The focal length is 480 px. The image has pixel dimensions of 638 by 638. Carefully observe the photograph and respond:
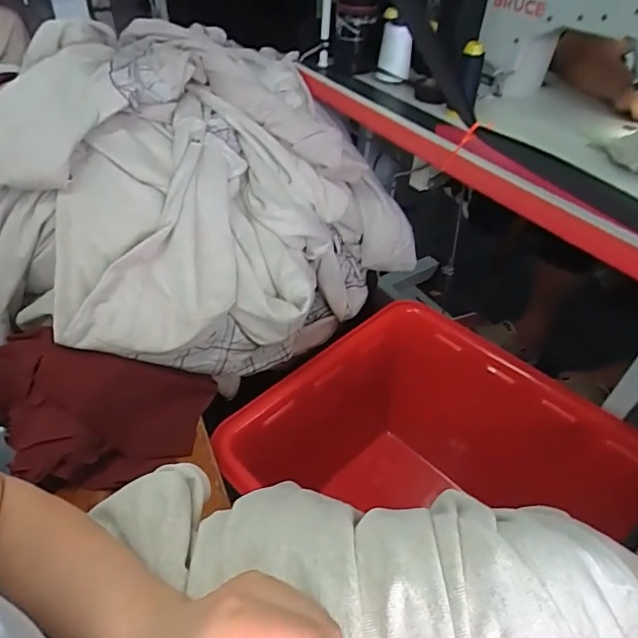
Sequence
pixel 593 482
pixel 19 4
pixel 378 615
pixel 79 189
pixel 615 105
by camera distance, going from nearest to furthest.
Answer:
pixel 378 615 < pixel 79 189 < pixel 593 482 < pixel 615 105 < pixel 19 4

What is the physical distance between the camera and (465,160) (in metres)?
0.744

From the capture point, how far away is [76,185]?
0.715m

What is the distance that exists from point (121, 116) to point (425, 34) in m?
0.618

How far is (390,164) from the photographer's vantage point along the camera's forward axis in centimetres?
119.1

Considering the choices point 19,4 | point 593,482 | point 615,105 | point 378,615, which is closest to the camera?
point 378,615

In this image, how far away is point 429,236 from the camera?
6.815 ft

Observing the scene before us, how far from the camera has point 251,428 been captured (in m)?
0.800

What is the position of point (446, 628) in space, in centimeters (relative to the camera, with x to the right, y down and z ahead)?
(7.4, 18.1, 28.2)

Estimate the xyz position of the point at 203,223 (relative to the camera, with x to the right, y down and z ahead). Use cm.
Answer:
(-18.2, -15.1, 76.4)

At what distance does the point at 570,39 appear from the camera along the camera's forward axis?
1.031 meters

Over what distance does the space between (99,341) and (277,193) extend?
1.244 ft

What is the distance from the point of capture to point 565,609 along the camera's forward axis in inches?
11.18

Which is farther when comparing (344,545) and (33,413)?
(33,413)

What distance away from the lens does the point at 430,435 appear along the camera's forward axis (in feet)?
3.075

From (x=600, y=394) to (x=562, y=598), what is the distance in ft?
2.371

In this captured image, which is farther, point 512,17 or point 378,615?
point 512,17

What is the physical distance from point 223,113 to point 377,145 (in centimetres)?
41.7

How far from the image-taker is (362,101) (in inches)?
36.04

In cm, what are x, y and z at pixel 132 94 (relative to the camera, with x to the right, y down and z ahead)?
(-28.9, -34.8, 74.9)

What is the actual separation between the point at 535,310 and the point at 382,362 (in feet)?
1.857

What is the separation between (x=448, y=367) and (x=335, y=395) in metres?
0.233

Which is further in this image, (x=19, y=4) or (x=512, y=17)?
(x=19, y=4)
